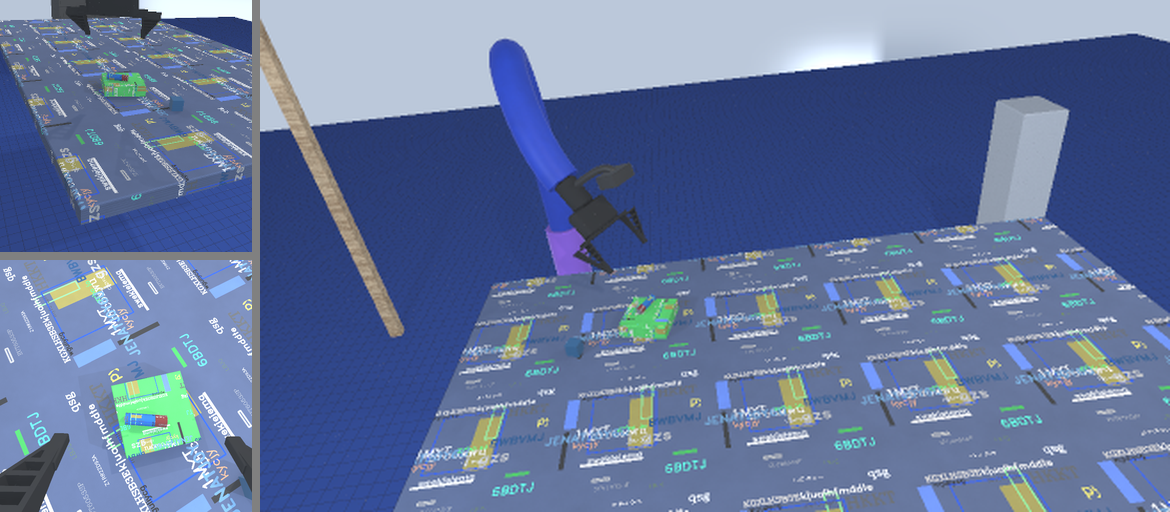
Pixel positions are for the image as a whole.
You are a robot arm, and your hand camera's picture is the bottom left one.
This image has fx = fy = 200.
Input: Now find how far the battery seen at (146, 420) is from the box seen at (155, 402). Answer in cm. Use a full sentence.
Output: Between the box seen at (155, 402) and the battery seen at (146, 420), the distance is 3.1 centimeters.
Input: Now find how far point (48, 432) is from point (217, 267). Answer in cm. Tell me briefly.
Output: Between point (217, 267) and point (48, 432), the distance is 37.8 centimeters.
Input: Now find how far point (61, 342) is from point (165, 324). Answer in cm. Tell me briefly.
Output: Between point (165, 324) and point (61, 342), the distance is 16.1 centimeters.
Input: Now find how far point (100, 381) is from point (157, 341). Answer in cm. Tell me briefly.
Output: Between point (157, 341) and point (100, 381), the distance is 10.5 centimeters.
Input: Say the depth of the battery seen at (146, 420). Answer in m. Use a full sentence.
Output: The distance between the lens and the battery seen at (146, 420) is 0.235 meters.
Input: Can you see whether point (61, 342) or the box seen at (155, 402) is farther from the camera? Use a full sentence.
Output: Between point (61, 342) and the box seen at (155, 402), the one lying at greater depth is point (61, 342).
